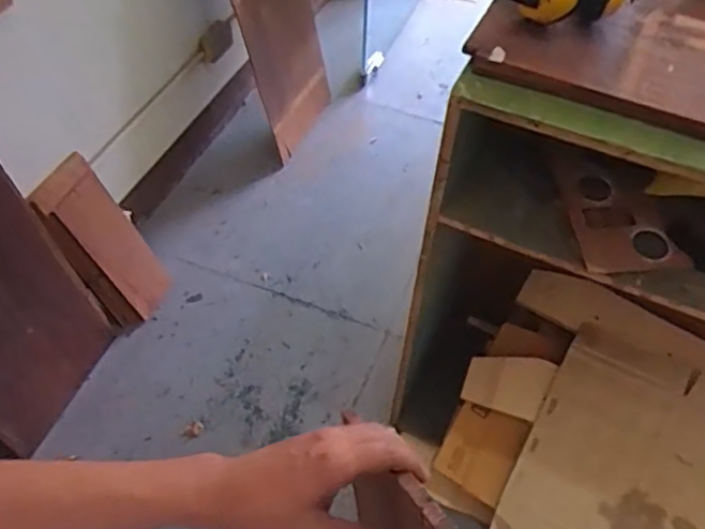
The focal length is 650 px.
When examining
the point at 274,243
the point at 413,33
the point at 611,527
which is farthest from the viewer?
the point at 413,33

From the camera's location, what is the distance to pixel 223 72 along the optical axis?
2222 millimetres

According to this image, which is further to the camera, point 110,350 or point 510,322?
point 110,350

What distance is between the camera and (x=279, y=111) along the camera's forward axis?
2141 millimetres

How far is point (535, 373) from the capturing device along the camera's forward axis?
147.1 cm

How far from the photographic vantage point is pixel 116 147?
1.89 m

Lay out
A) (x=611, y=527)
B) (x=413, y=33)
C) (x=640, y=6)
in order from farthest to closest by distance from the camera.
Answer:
(x=413, y=33), (x=611, y=527), (x=640, y=6)

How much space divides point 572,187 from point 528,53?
0.24 m

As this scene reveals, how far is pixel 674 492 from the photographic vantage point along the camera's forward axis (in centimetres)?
135.9

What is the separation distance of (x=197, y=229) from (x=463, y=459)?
1098mm

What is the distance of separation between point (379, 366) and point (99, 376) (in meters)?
0.73

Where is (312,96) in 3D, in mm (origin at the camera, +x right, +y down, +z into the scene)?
(-151, -631, 2452)

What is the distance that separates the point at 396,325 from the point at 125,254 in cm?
77.4

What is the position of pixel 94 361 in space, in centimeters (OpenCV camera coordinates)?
(-67.2, 25.3, 170.1)

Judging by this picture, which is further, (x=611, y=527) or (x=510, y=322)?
(x=510, y=322)

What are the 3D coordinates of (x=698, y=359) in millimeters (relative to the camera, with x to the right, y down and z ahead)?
(782, 215, 1475)

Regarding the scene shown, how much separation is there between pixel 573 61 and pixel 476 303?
2.758 ft

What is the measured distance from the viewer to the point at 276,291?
192.8cm

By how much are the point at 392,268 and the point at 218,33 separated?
0.93 m

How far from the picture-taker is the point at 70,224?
1.64 m

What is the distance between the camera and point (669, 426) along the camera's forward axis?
1.40 m

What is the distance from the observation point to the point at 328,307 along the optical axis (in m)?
1.91

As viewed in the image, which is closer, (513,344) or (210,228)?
(513,344)
